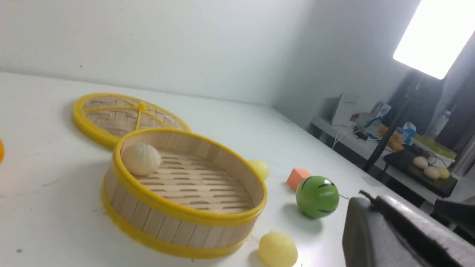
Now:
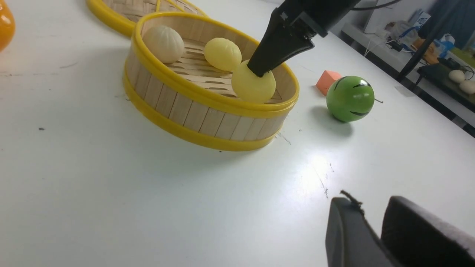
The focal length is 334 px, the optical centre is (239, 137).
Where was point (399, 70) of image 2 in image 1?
[367, 158]
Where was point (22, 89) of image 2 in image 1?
[5, 211]
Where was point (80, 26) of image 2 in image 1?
[65, 142]
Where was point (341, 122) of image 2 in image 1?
[311, 218]
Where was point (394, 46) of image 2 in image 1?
[360, 135]
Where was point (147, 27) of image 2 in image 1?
[126, 146]
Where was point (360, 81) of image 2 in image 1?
[324, 181]
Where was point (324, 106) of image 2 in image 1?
[294, 203]
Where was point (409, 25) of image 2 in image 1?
[373, 115]
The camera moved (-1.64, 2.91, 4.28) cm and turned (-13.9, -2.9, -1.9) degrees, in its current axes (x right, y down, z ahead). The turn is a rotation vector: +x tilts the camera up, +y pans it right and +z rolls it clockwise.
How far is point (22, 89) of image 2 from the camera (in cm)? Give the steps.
Same point in image 1: (5, 211)
Lens distortion: small
With the camera's turn undone = (5, 211) rotated by (13.9, 2.9, 1.9) degrees = (33, 121)
Parallax in y = 121 - 89 = 32 px
Pixels from centre = 121 - 137 = -16 px
Depth = (focal length · move down - pixels from centre · move ahead) / parallax = (334 · 2.91 - (-16) · 4.28) / 32 = (971.94 - (-68.48)) / 32 = 1040.42 / 32 = 32.5 cm
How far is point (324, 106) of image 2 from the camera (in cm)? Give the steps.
Same point in image 1: (294, 203)
Lens distortion: small
With the camera's turn undone = (294, 203) rotated by (13.9, 2.9, 1.9) degrees = (310, 123)
Parallax in y = 123 - 106 = 17 px
Pixels from centre = 123 - 137 = -14 px
Depth = (focal length · move down - pixels from centre · move ahead) / parallax = (334 · 2.91 - (-14) · 4.28) / 17 = (971.94 - (-59.92)) / 17 = 1031.86 / 17 = 60.7 cm
